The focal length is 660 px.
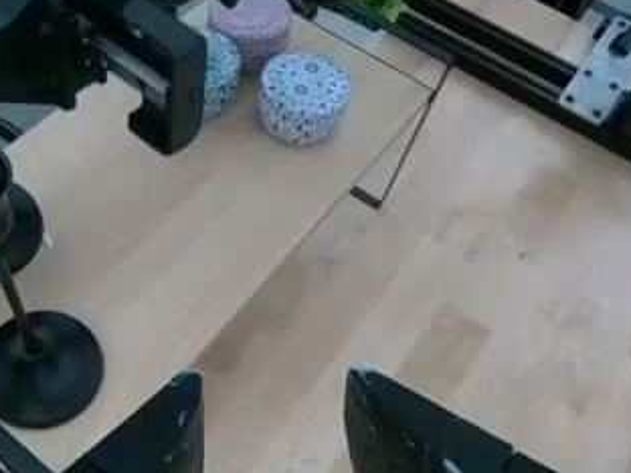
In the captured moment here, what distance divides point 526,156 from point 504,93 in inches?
3.62

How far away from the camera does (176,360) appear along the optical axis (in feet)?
1.186

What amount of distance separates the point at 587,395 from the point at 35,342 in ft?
1.516

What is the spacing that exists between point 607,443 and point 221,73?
42.4cm

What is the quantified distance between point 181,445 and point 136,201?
14.18 inches

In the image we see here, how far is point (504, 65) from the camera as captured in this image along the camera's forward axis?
0.788 meters

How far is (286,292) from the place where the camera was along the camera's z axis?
57.5 cm

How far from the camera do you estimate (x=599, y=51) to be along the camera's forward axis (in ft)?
2.693

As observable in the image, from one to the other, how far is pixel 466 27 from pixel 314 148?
1.368ft

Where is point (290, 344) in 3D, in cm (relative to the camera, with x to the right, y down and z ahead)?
(-2.3, 9.1, 54.7)

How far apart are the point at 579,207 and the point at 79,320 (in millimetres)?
533

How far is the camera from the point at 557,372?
1.935 feet

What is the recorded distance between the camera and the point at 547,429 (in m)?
0.556

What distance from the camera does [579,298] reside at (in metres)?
0.642

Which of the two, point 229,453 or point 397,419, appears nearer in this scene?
point 397,419

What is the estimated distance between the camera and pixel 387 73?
536 mm

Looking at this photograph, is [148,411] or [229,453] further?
[229,453]

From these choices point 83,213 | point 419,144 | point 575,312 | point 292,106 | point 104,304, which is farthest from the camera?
point 419,144

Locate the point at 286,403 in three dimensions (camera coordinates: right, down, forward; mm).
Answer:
(-24, 133, 517)

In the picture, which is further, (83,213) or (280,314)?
(280,314)

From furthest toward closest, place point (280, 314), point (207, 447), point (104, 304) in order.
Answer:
1. point (280, 314)
2. point (207, 447)
3. point (104, 304)

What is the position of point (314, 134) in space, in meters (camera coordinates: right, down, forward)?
(-0.003, -0.069, 0.458)

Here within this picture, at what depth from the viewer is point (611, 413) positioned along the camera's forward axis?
1.898ft
